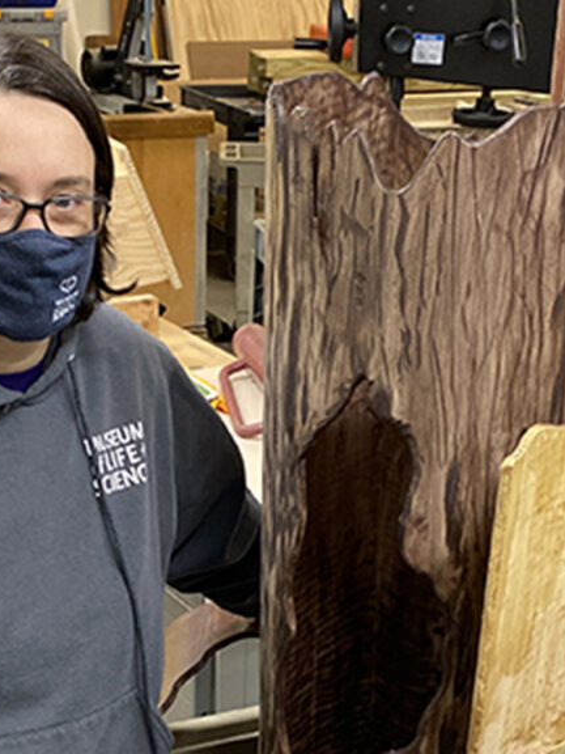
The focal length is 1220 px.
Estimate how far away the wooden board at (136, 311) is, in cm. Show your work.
Edges: (110, 299), (157, 334)
True size: about 12.3 cm
Apparent size = sqrt((157 - 110)^2 + (334 - 299)^2) = 59 px
Depth = focal length * true size / apparent size = 1220 * 12.3 / 59 = 254.3 cm
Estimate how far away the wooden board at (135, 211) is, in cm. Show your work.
Edges: (115, 138), (115, 287)
True size: about 31.5 cm
Apparent size = 287 - 138 = 149 px
Depth = focal length * true size / apparent size = 1220 * 31.5 / 149 = 257.9 cm
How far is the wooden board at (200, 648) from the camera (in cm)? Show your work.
Edges: (158, 707), (257, 624)
True size: about 16.5 cm
Apparent size = sqrt((257 - 158)^2 + (707 - 624)^2) = 129 px
Depth = focal length * true size / apparent size = 1220 * 16.5 / 129 = 156.0 cm
